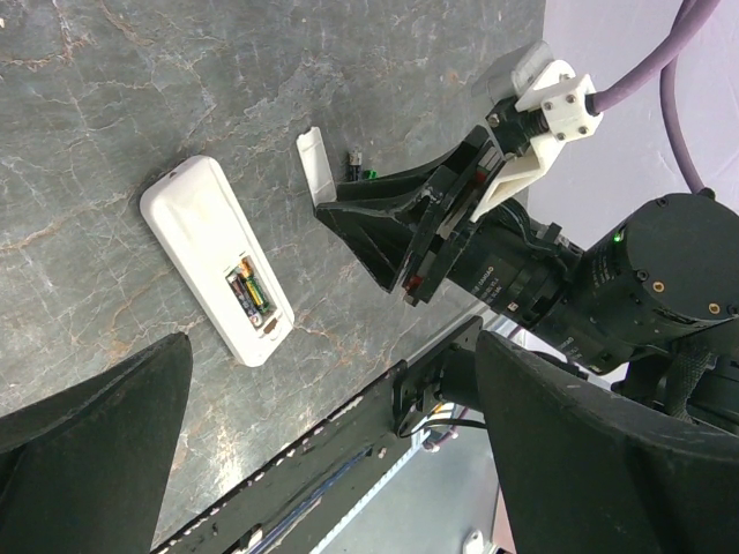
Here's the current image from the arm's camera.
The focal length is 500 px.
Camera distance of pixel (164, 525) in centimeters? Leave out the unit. 29.6
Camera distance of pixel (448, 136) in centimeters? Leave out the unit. 49.8
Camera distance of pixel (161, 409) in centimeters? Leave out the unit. 11.8
